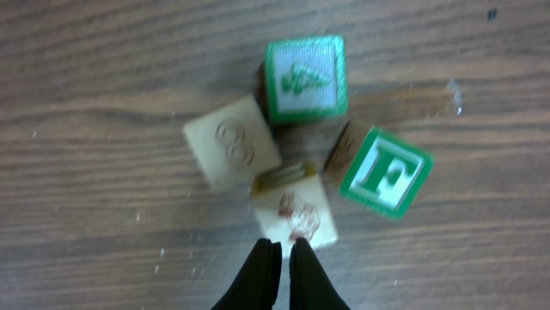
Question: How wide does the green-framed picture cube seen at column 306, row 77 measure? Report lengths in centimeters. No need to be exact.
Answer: 3 cm

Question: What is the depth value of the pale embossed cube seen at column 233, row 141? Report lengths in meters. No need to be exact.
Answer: 0.11 m

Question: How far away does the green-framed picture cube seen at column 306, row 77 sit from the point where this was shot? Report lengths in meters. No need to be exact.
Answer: 0.10 m

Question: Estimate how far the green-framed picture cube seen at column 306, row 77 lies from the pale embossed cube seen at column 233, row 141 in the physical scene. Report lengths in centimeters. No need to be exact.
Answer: 4 cm

